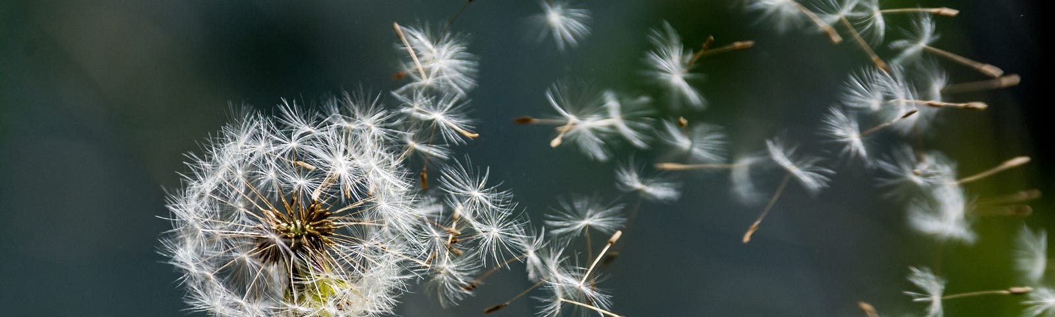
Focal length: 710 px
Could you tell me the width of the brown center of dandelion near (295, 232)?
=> 1.1 cm
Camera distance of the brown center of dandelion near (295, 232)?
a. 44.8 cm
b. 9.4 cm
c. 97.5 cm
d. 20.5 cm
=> b. 9.4 cm
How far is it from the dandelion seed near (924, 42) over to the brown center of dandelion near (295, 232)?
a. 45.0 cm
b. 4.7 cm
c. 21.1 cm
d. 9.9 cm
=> d. 9.9 cm
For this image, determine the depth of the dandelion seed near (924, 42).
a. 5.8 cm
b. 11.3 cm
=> b. 11.3 cm
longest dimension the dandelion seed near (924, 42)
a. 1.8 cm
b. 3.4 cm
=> a. 1.8 cm
